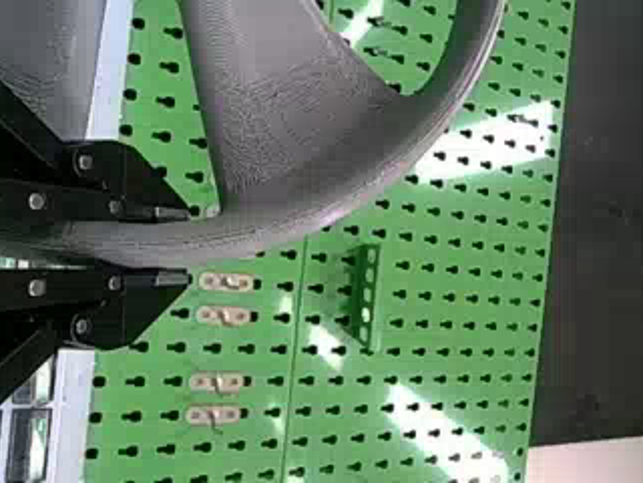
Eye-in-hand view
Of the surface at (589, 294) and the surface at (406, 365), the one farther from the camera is the surface at (589, 294).
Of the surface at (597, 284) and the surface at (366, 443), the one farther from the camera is the surface at (597, 284).
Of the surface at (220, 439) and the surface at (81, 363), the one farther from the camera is the surface at (220, 439).
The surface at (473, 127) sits 0.770 m from the camera.
